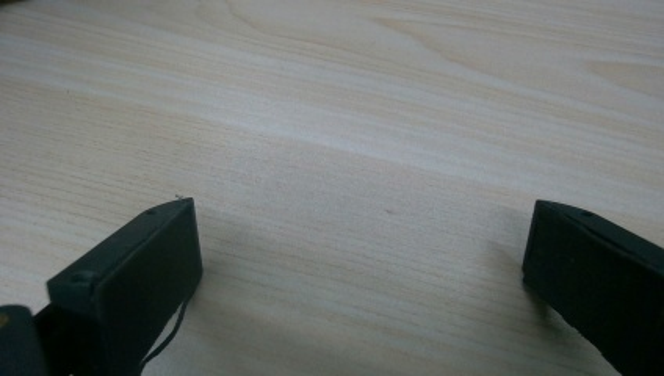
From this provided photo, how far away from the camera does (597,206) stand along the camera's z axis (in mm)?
110

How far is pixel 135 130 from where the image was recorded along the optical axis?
0.403 ft

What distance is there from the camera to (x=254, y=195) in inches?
4.37

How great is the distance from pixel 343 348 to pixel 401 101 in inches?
3.50

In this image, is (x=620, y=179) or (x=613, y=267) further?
(x=620, y=179)

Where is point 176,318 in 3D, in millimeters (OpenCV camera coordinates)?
(-42, 36, 92)

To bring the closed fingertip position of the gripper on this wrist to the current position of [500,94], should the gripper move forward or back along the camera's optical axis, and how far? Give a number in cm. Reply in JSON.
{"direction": "forward", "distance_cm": 1.9}

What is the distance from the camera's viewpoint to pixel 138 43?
14.4cm

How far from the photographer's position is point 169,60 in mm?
140

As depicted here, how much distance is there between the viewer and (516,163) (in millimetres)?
117

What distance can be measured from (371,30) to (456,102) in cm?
5.1

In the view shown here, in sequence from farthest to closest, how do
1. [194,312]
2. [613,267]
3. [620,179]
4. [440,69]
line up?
[440,69]
[620,179]
[194,312]
[613,267]

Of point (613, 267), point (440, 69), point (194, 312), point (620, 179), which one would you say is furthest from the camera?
point (440, 69)

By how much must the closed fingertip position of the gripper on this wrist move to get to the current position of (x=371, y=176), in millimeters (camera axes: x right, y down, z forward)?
(5, -13, 2)

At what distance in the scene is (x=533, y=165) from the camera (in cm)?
11.6

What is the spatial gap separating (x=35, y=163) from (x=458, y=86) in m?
0.156

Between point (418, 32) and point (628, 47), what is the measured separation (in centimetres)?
8.8

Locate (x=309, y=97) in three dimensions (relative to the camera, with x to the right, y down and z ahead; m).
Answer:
(-0.008, -0.035, 0.130)

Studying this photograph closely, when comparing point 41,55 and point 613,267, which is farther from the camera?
point 41,55

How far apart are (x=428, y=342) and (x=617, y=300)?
44mm

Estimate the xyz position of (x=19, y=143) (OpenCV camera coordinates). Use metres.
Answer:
(-0.111, -0.016, 0.120)

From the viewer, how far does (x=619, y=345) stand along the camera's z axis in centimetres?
6.3

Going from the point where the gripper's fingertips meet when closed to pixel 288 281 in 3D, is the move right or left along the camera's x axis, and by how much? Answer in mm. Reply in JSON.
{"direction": "left", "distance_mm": 21}

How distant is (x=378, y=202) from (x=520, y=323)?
0.052 metres

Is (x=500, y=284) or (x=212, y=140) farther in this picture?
(x=212, y=140)

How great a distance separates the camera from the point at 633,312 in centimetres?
6.0

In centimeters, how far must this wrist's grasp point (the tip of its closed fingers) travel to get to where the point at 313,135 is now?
3.3
